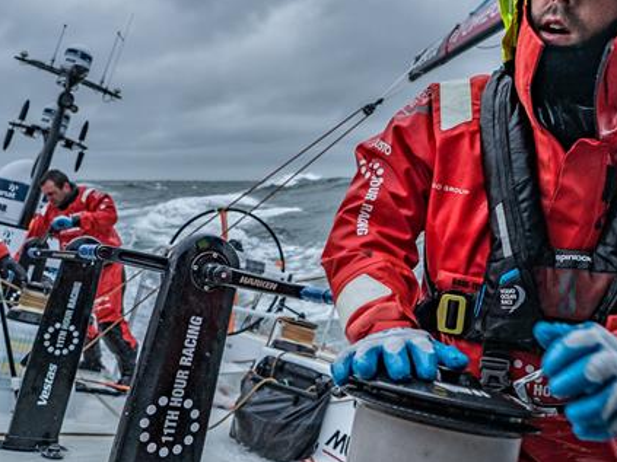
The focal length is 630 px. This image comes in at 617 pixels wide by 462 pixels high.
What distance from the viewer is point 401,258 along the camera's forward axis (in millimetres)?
1310

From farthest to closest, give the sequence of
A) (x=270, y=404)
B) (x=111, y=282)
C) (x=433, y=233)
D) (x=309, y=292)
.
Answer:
(x=111, y=282)
(x=270, y=404)
(x=309, y=292)
(x=433, y=233)

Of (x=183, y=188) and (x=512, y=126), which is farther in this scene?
(x=183, y=188)

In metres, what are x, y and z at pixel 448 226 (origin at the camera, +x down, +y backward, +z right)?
(-0.01, -1.34, 0.30)

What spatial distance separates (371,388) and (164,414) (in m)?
1.04

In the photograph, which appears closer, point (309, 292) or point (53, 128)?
point (309, 292)

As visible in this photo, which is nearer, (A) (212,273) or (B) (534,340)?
(B) (534,340)

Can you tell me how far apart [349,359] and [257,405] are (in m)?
3.74

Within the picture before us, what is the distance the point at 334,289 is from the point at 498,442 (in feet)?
1.82

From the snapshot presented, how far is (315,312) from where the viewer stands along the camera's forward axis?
10.2 meters

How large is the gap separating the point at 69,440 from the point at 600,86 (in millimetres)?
3582

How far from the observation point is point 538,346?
125 centimetres

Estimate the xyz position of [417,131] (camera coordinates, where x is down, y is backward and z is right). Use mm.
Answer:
(-223, -1399, 247)

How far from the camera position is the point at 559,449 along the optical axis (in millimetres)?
1243

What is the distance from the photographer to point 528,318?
1.23m

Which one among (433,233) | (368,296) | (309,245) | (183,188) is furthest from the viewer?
(183,188)

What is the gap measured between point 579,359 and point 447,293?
0.62m

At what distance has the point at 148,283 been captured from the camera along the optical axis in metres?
11.8

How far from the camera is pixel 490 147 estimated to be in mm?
1338

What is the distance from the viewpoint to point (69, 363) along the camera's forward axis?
3.44 metres

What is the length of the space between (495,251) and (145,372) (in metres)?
0.95

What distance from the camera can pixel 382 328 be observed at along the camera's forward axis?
3.51ft

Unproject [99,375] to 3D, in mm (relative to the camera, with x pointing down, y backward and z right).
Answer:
(1535, -6928, -2208)
